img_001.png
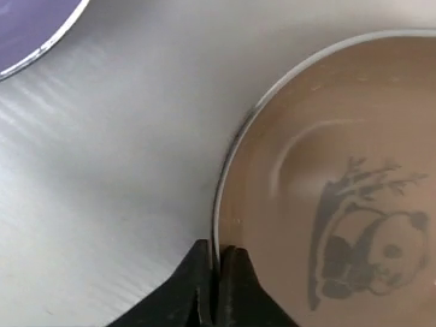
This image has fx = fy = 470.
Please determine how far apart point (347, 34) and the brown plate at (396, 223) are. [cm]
approx. 6.9 centimeters
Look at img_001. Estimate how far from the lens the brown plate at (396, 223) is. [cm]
approx. 16.7 centimeters
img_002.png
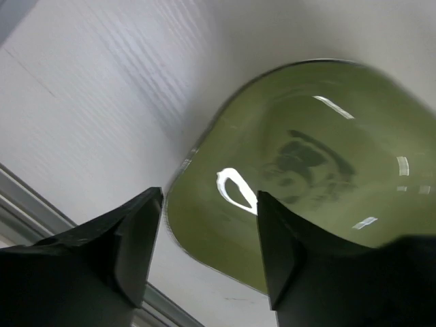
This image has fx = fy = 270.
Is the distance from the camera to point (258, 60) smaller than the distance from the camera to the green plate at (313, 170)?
yes
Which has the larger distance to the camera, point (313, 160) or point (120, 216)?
point (313, 160)
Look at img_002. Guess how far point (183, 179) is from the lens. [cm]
approx. 17.9 centimeters
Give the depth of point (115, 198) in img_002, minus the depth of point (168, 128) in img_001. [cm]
5.1 centimeters
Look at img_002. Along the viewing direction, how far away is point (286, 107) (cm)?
approx. 14.6 centimeters
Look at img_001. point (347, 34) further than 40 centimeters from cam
no
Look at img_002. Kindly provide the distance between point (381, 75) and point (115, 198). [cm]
approx. 18.7 centimeters
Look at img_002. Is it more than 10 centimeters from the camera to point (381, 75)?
yes
